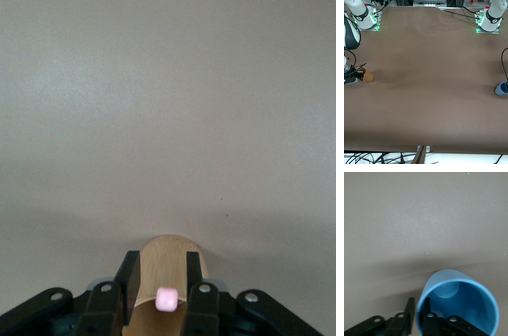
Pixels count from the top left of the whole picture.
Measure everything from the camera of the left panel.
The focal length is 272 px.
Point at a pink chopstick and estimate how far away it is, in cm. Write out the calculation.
Position in the image: (167, 300)
Edge pixels: (155, 299), (178, 299)
Apparent size = 178 - 155 = 23 px
Actual size ≈ 1.2 cm
Distance = focal length * actual size / apparent size = 272 * 1.2 / 23 = 14.2 cm
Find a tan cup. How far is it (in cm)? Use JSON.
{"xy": [167, 255], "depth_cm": 24.4}
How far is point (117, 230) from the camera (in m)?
0.304
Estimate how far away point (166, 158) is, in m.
0.297
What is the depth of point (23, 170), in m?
0.300
